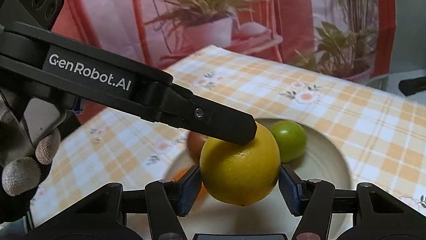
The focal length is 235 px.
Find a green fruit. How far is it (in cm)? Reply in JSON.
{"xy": [290, 140], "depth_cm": 23.6}
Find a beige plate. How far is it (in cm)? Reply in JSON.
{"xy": [339, 162], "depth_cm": 22.0}
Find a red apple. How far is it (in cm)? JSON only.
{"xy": [194, 143], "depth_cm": 24.3}
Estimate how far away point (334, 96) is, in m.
0.348
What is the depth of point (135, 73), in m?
0.078
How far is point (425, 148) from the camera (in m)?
0.225
